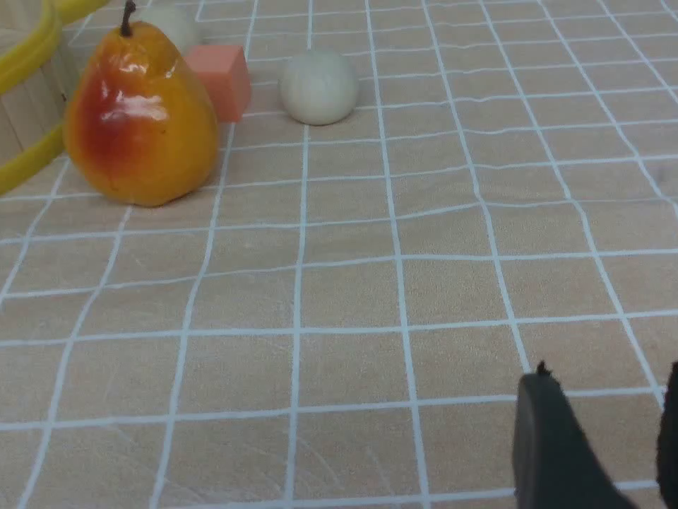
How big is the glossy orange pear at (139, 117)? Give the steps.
Real span ≈ 7.9 cm
Endpoints: (83, 173), (189, 69)
Apparent span = √((189 - 83)² + (173 - 69)²) = 148 px
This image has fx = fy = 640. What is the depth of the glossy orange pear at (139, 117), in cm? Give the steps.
Depth = focal length · real span / apparent span = 640 · 7.9 / 148 = 34.2 cm
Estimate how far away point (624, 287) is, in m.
0.30
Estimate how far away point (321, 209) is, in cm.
35.4
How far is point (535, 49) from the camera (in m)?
0.47
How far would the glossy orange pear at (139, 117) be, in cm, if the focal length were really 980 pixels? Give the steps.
Depth = focal length · real span / apparent span = 980 · 7.9 / 148 = 52.3 cm
